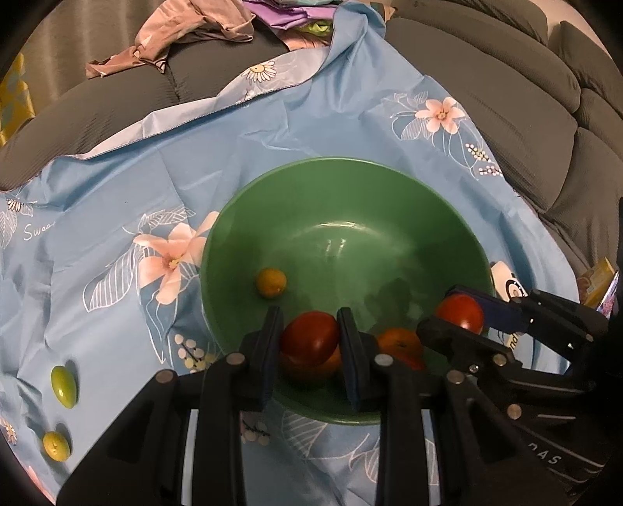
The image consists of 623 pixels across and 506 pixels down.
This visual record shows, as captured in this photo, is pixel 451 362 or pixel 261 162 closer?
pixel 451 362

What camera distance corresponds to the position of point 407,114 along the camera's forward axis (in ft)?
1.427

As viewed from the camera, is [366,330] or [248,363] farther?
[366,330]

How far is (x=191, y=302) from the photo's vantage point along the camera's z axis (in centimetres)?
17.0

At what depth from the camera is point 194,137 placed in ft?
1.167

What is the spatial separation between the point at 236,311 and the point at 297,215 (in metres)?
0.108

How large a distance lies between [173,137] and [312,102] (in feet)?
0.946

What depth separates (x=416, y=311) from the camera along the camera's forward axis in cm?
20.5

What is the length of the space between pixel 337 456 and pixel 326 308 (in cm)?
12.8

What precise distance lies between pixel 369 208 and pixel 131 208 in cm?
31.0

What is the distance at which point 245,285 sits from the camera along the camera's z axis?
0.614 ft

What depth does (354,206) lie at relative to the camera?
0.766 feet

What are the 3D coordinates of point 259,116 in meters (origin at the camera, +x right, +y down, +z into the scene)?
(-0.088, -0.229, 0.341)

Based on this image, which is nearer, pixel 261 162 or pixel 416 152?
pixel 261 162

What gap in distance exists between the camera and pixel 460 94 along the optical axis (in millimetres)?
401

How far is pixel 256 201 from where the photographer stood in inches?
7.27

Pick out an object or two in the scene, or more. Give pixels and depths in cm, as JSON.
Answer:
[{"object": "green bowl", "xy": [389, 187], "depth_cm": 21.2}, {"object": "blue cloth", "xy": [117, 195], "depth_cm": 27.3}, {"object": "red tomato", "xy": [310, 337], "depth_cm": 10.0}]

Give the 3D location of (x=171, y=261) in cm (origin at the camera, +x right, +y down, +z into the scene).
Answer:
(-13.4, 0.7, 19.9)
